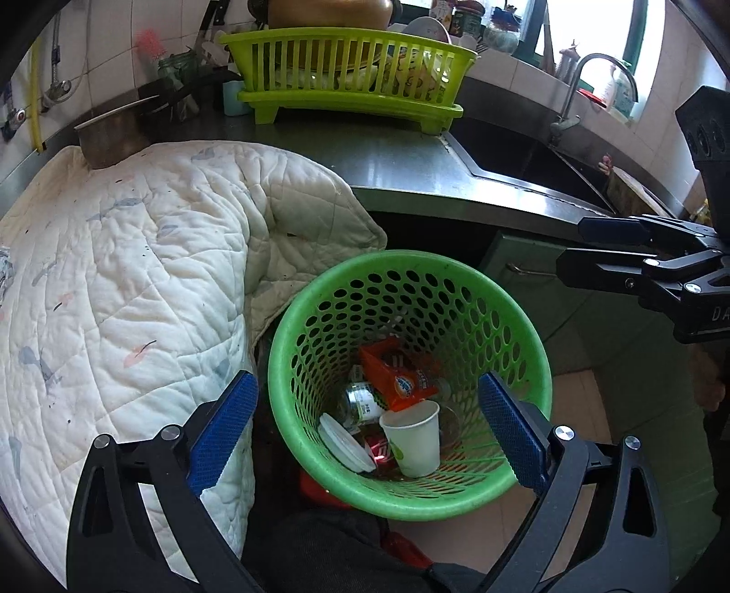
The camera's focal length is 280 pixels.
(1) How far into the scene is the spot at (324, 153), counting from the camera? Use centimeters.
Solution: 33.1 cm
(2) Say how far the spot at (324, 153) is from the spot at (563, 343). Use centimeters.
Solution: 77.9 cm
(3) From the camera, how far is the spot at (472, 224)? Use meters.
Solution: 0.350 m
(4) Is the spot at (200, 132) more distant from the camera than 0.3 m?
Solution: yes
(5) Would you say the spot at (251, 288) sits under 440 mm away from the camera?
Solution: yes
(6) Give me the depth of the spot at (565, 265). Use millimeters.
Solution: 108 mm
